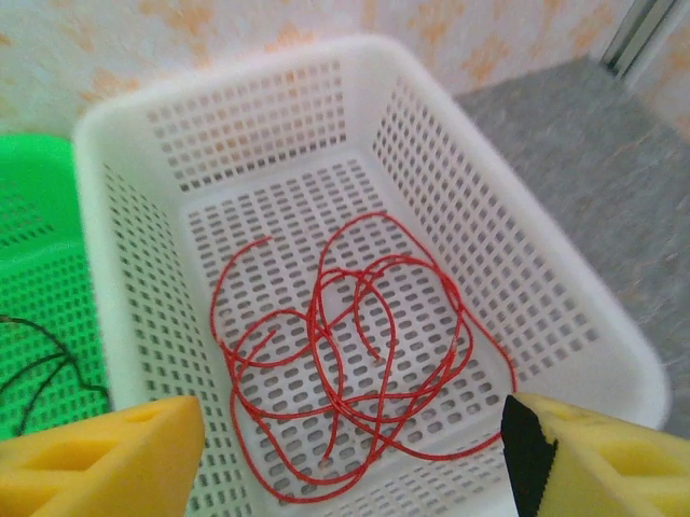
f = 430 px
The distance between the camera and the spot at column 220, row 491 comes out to 23.7 centimeters.
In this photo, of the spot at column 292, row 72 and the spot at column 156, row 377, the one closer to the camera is the spot at column 156, row 377.
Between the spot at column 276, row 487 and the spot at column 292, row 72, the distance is 31.3 centimeters.
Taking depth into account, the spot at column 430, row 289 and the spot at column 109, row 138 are 27.2 centimeters apart.
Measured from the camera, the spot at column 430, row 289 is 34.8 centimeters away.
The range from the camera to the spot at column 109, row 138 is 31.0 centimeters.
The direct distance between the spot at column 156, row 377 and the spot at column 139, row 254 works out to 9.0 centimeters.
